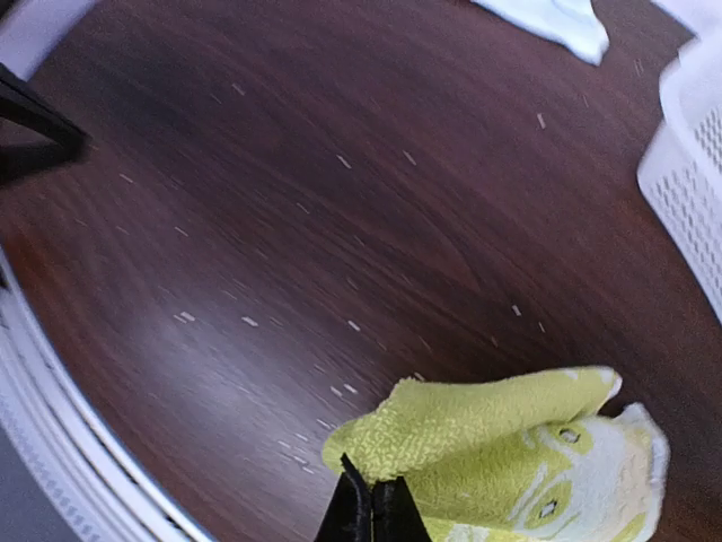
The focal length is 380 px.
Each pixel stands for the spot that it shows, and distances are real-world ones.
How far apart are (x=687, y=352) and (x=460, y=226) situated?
0.21 metres

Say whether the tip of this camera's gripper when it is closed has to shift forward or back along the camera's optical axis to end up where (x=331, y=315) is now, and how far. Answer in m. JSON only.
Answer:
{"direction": "forward", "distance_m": 0.153}

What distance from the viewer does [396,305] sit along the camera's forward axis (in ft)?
0.80

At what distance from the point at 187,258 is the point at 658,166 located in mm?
339

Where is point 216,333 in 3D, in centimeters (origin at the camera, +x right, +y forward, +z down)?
(-10.4, 24.8, 4.5)

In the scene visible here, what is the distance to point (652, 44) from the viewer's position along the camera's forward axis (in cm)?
26.8

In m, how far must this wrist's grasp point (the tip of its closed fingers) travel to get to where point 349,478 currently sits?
0.02

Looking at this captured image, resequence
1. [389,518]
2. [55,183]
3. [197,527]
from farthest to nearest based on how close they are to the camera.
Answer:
[55,183] → [197,527] → [389,518]

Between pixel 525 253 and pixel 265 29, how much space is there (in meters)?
0.29

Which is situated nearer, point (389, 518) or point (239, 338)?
point (389, 518)

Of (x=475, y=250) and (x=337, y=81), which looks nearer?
(x=475, y=250)

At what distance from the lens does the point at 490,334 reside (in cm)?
23.7

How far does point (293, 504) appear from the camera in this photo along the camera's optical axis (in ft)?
0.74

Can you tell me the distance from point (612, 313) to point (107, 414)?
1.282 feet

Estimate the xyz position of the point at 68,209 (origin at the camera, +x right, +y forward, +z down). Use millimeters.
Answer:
(-274, 274, -54)

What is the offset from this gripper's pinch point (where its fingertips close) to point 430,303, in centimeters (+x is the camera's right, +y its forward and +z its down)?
(3.9, 15.0, -3.3)

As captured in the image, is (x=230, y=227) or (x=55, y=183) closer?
(x=230, y=227)

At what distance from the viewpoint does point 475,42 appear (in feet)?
0.90

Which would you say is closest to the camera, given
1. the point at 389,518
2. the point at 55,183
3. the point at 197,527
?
the point at 389,518

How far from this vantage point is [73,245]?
267mm

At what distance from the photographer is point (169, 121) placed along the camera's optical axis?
27.9cm

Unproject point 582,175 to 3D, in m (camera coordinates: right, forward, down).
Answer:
(0.162, 0.250, -0.070)

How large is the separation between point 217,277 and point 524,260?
21.1 cm

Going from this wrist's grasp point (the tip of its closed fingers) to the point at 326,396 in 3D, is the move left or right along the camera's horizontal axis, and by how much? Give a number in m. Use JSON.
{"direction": "left", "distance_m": 0.028}

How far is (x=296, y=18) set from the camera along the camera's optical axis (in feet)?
0.95

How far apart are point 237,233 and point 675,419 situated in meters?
0.36

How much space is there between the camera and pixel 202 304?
9.90 inches
